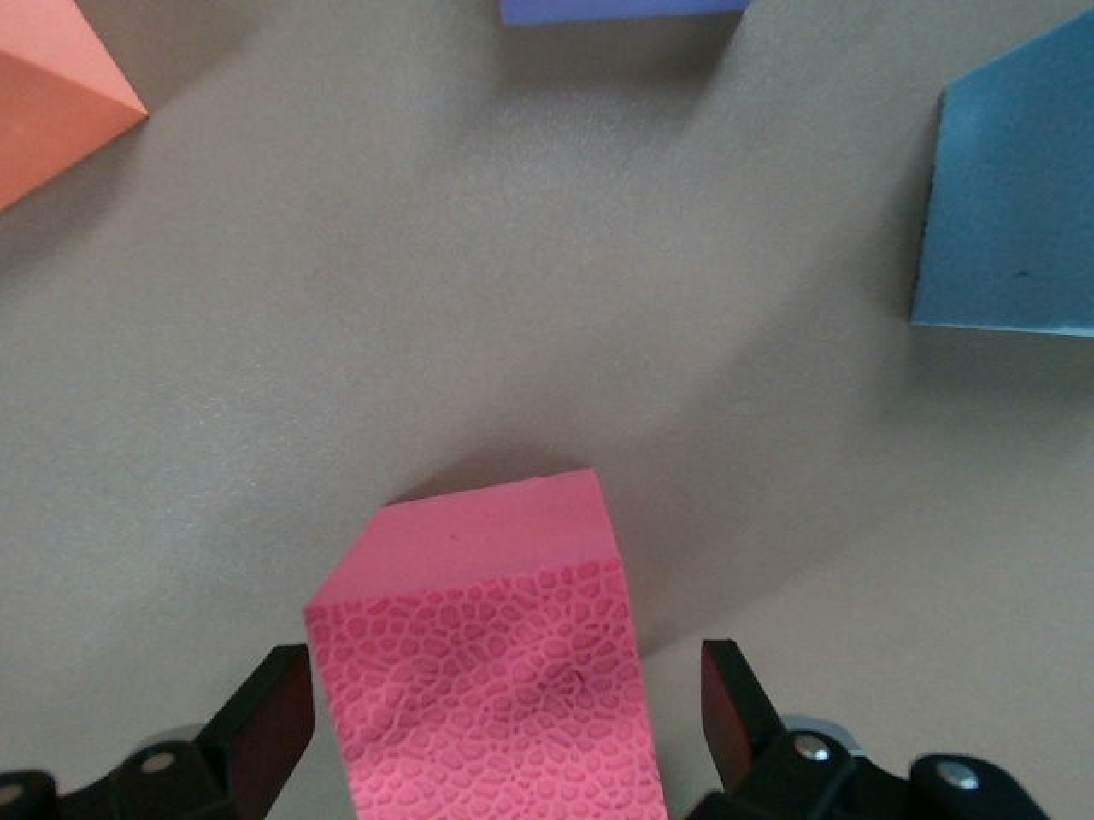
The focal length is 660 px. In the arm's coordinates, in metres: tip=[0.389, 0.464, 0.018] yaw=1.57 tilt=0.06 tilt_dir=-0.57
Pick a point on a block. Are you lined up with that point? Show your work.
Block: at (472, 631)
Spot straight below the gripper: (507, 653)
Offset right in the image ≈ -0.002 m
Offset up in the image ≈ 0.027 m
Image right, in the arm's axes = (cos(yaw), sin(yaw)) = (cos(1.57), sin(1.57)) = (0.001, 1.000)
Image up, in the arm's axes = (-sin(yaw), cos(yaw)) = (-1.000, 0.001)
Move = offset right * image right + offset up * image up = -0.002 * (0.001, 1.000) + 0.027 * (-1.000, 0.001) = (-0.027, -0.002) m
New position = tip + move = (0.389, 0.464) + (-0.027, -0.002) = (0.362, 0.462) m
Distance to move = sqrt((-0.027)^2 + (-0.002)^2) = 0.027 m
Lined up (within 0.02 m)? 0.027 >= 0.02, so no
